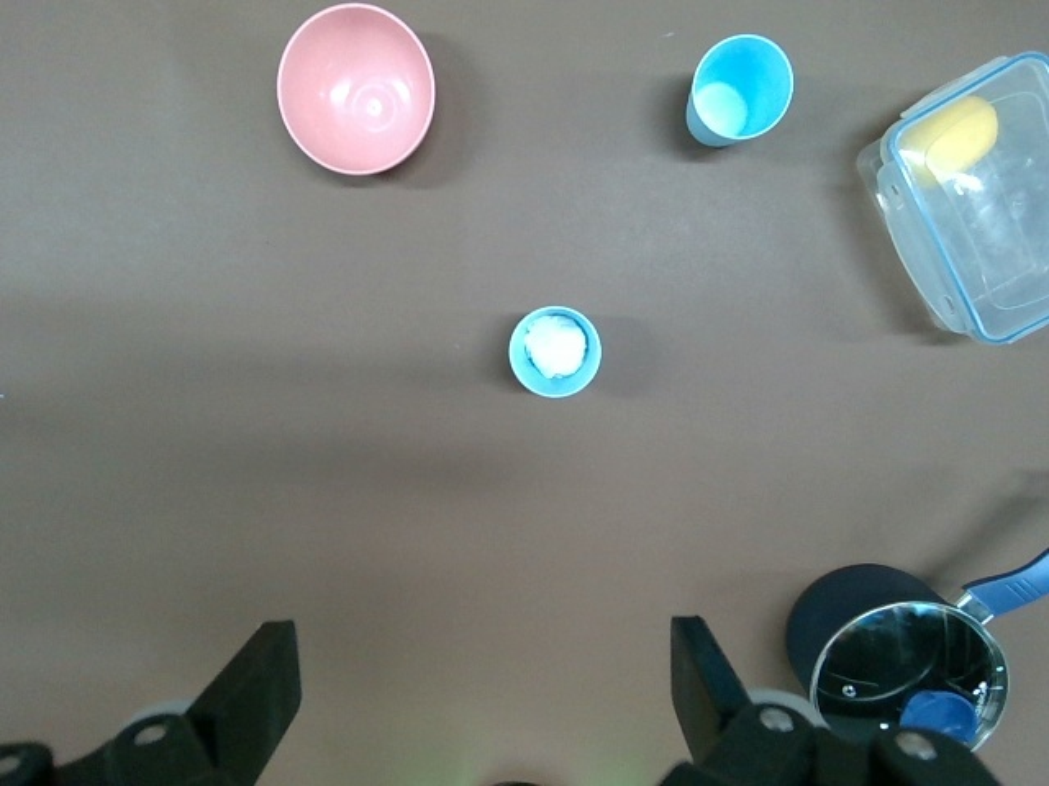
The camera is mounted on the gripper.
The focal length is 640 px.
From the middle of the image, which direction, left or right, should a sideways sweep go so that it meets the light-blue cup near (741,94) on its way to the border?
Right
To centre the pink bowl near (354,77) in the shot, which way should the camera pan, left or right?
Left
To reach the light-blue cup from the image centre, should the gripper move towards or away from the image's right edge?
Towards
